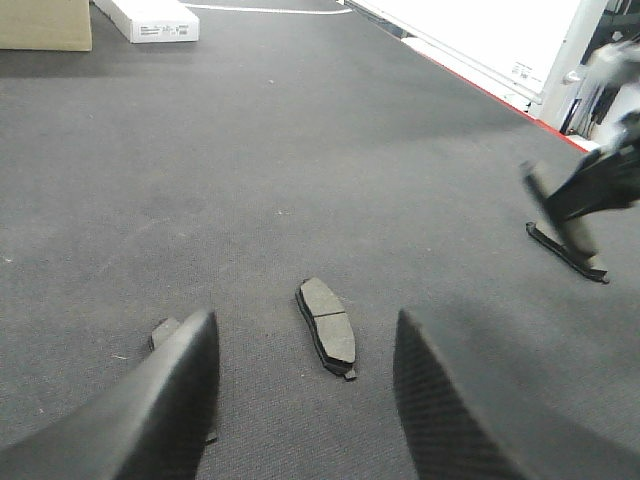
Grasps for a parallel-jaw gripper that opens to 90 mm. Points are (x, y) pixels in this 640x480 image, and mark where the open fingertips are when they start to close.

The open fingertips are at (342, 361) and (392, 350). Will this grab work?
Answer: No

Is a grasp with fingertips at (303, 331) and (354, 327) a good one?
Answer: Yes

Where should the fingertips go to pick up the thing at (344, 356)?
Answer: [[298, 327], [355, 320]]

